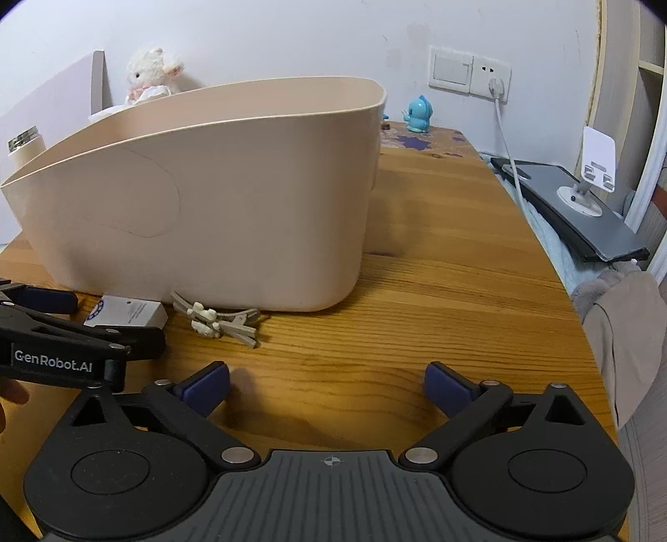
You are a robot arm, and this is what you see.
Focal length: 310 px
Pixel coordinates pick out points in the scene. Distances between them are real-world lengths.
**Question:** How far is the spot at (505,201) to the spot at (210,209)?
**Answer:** approx. 31.9 cm

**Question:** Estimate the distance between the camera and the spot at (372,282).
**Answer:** approx. 20.7 cm

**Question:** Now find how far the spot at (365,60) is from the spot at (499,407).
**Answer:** approx. 63.0 cm

